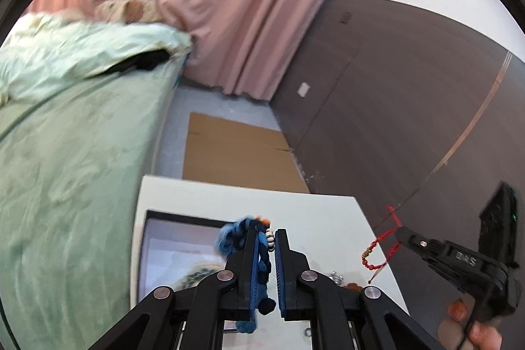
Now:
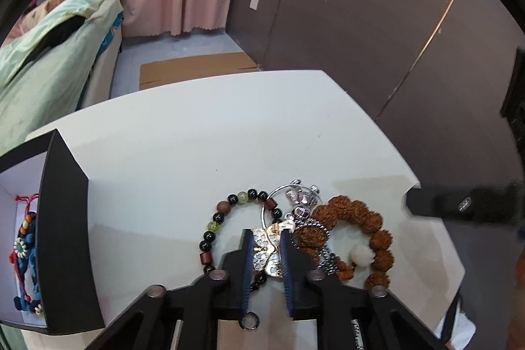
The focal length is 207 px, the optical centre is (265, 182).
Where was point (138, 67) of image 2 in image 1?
[188, 113]
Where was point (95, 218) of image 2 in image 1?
hidden
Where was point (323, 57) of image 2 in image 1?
[349, 163]
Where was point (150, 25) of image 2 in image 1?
[208, 74]
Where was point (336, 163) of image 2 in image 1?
[351, 265]
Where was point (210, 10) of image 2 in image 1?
[262, 81]
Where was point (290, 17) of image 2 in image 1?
[331, 118]
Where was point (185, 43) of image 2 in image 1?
[232, 105]
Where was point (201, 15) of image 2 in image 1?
[254, 83]
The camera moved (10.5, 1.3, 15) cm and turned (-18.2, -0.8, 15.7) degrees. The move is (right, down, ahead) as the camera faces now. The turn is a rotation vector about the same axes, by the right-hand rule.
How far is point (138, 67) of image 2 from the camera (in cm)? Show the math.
Match in image 1: (188, 113)
Lens distortion: too large to triangulate
Estimated depth: about 89.2 cm
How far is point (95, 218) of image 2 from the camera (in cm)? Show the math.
Match in image 1: hidden, so can't triangulate
Estimated depth: about 11.0 cm
